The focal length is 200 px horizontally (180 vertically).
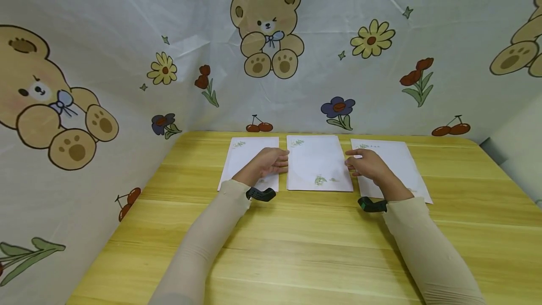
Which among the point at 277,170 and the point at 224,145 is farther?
the point at 224,145

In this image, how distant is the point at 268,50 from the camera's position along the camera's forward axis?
52.6 cm

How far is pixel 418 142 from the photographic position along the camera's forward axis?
0.642 meters

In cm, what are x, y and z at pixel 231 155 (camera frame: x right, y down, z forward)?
(-12.0, 1.0, 64.9)

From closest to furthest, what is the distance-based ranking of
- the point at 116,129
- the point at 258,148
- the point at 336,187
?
the point at 116,129 < the point at 336,187 < the point at 258,148

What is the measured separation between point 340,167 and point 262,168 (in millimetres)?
233

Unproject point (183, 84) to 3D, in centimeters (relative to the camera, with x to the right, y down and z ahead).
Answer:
(-23.5, -21.0, 55.1)

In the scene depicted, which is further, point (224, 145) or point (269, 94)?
point (224, 145)

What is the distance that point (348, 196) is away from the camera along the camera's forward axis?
512mm

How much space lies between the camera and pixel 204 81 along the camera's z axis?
627mm

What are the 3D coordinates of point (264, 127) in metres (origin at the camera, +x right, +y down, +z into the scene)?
(-0.014, -0.101, 0.709)

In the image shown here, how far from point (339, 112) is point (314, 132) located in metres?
0.119

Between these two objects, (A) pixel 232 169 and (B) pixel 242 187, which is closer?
(B) pixel 242 187

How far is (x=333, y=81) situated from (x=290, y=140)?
246 mm

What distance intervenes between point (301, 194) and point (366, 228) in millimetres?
169

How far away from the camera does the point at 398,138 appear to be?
0.655m

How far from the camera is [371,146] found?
0.642 metres

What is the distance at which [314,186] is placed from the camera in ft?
1.758

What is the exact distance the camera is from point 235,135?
0.732 metres

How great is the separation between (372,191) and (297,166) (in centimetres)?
20.9

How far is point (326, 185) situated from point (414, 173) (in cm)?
24.8

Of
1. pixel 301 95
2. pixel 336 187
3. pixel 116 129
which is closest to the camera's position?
pixel 116 129

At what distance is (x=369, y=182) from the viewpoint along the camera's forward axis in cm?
53.5
